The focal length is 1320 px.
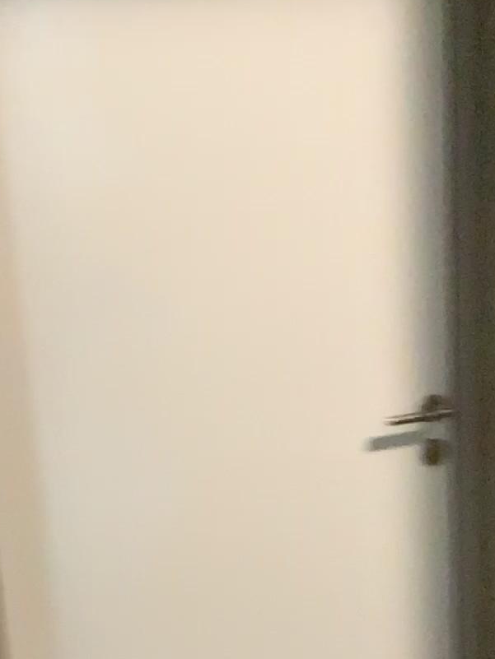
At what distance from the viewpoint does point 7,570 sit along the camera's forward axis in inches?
85.5

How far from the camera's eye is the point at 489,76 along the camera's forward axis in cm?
237

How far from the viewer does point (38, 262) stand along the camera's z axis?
2.12 metres

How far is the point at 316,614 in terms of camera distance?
2394 mm

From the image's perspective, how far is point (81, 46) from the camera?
211cm

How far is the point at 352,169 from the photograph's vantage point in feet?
7.56

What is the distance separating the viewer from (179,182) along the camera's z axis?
86.4 inches

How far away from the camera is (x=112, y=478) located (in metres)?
2.22

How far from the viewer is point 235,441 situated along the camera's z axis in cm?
229

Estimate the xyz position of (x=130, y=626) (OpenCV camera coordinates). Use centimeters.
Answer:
(-20, 52, 227)
